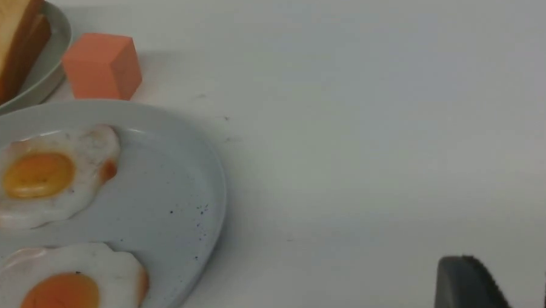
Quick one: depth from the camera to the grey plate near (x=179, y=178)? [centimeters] 32.8
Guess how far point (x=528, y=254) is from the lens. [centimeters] 27.9
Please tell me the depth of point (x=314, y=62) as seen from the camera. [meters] 0.418
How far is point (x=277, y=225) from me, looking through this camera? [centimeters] 30.1
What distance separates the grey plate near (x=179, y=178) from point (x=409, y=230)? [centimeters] 13.6
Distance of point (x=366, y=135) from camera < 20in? yes
